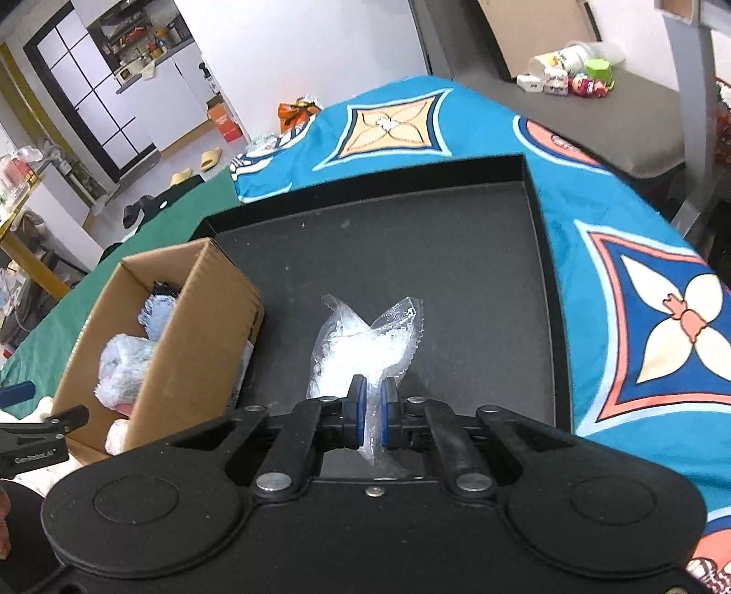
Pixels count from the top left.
Operator: The spot at column 595, row 247 or the spot at column 309, row 23, which one's closer? Reply in plain English.
Robot: I'd say the spot at column 595, row 247.
Operator: What's the depth to the spot at column 482, row 422, in m? A rough figure will do. Reply in plain English.
Robot: About 0.08 metres from the camera.
Operator: Which is more close to camera, the spot at column 482, row 267 or the spot at column 294, row 232? Reply in plain English.
Robot: Going with the spot at column 482, row 267.
Operator: Given the spot at column 356, row 87 and the spot at column 149, row 224, return the one farther from the camera. Reply in plain English.
Robot: My answer is the spot at column 356, row 87.
Operator: How far apart, point to point, are the spot at column 356, row 87 and the spot at column 482, row 422, in m? A rough figure will do. Reply in plain English.
Robot: They're about 1.57 metres apart.
Operator: How far do you reckon the spot at column 309, row 23 is from the spot at column 149, row 224, in m? A rough figure will do. Reply in plain English.
Robot: About 1.10 metres.
